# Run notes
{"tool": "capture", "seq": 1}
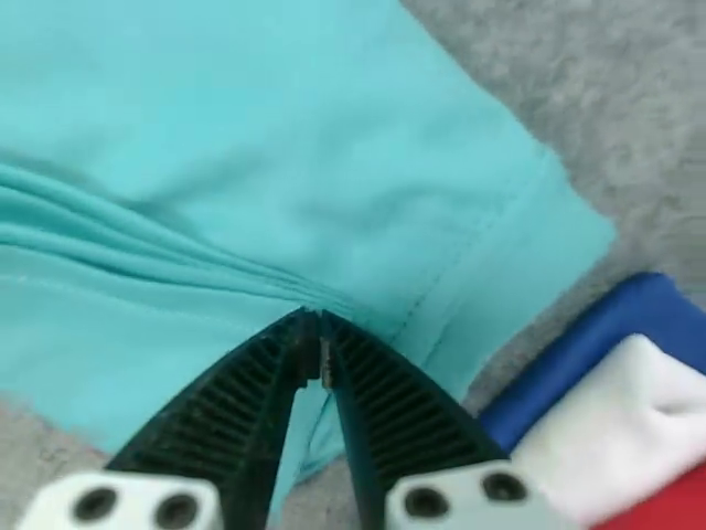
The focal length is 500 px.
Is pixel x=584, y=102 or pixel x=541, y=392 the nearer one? pixel x=584, y=102
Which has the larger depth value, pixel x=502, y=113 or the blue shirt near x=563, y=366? blue shirt near x=563, y=366
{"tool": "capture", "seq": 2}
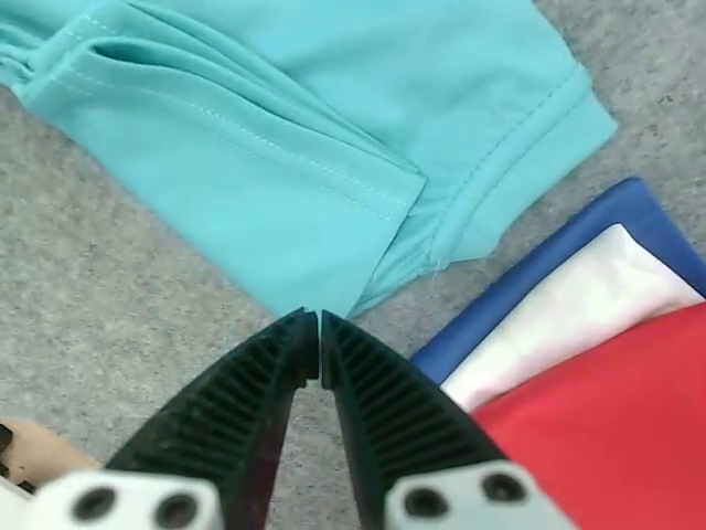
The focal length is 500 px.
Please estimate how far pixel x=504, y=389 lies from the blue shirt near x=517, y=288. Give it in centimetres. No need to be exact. 4
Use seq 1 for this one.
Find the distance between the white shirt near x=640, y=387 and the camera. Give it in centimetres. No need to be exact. 12
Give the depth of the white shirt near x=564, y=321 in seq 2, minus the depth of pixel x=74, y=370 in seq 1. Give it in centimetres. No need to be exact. 3
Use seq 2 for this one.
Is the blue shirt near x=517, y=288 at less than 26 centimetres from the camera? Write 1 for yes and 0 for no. 1
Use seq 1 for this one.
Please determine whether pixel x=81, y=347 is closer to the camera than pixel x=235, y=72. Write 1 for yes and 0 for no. 0
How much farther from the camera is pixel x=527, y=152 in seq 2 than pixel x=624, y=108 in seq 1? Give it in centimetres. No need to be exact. 5
